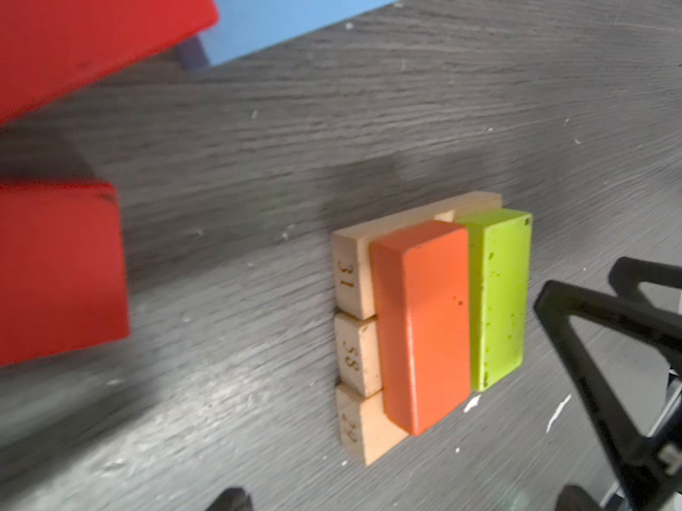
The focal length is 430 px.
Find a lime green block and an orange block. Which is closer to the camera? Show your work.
Lime green block: at (501, 230), depth ≈ 14.8 cm
Orange block: at (419, 260), depth ≈ 12.5 cm
Comparison: 12.5 < 14.8
Closer to the camera: orange block
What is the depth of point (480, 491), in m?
0.24
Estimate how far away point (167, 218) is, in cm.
10.2
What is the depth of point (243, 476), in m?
0.13
